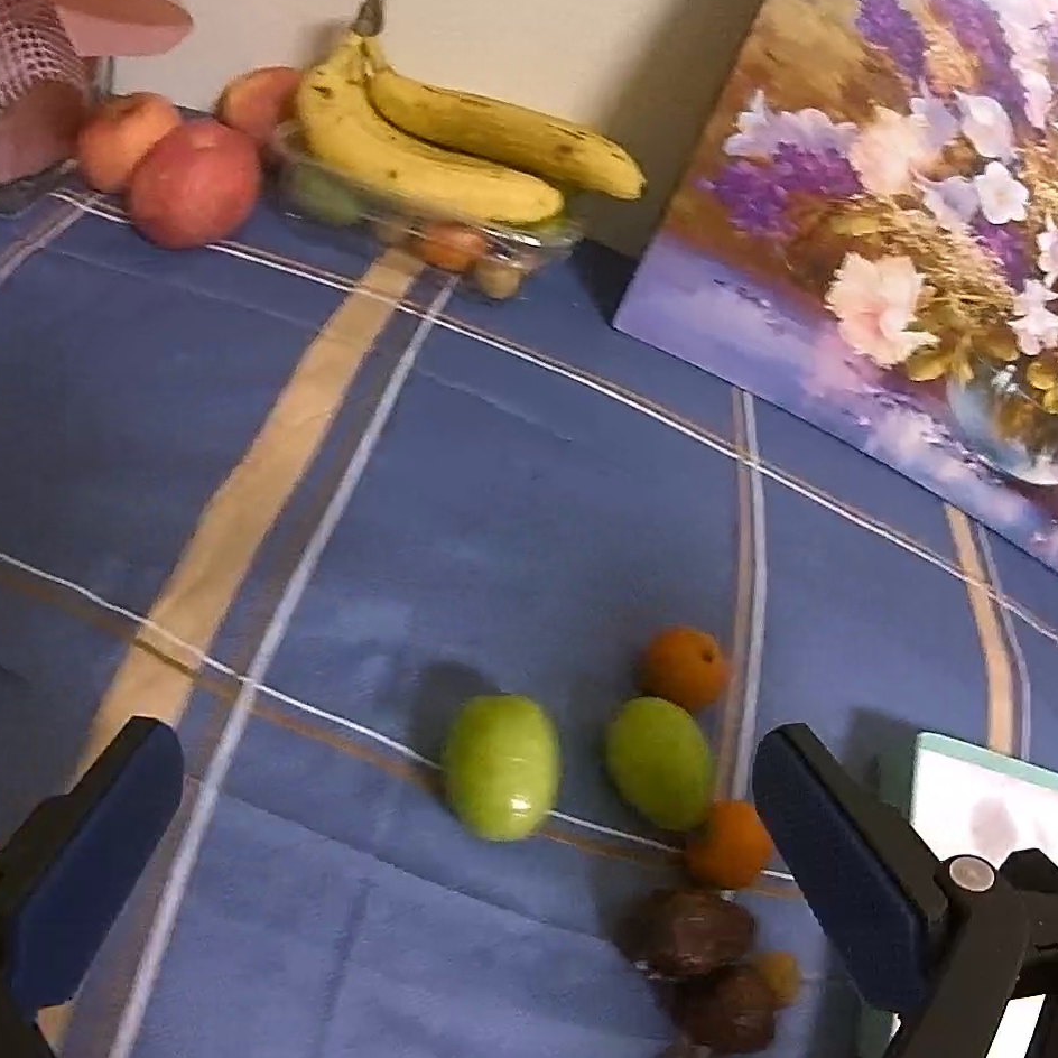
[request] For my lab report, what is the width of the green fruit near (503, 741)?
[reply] 3.8 cm
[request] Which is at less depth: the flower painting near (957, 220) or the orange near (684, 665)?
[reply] the orange
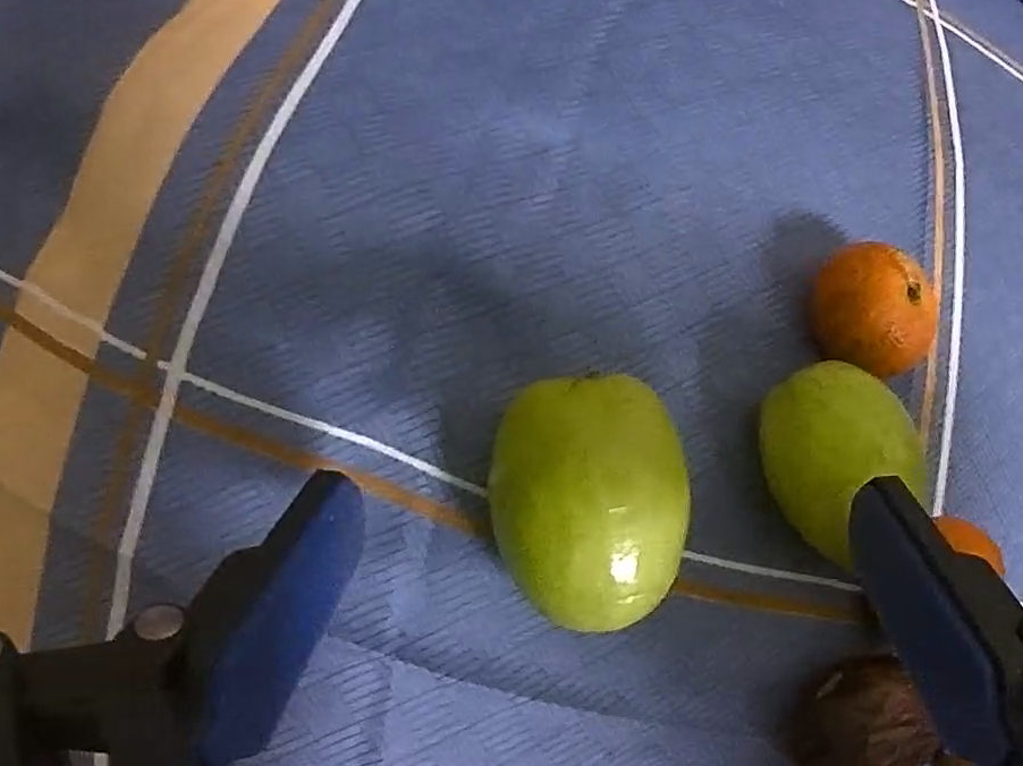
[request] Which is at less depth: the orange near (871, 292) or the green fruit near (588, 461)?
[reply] the green fruit
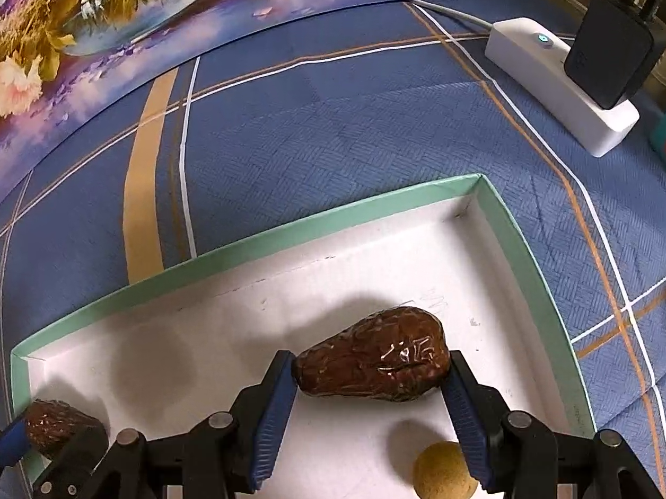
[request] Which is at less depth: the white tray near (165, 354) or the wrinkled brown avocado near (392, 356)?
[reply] the wrinkled brown avocado
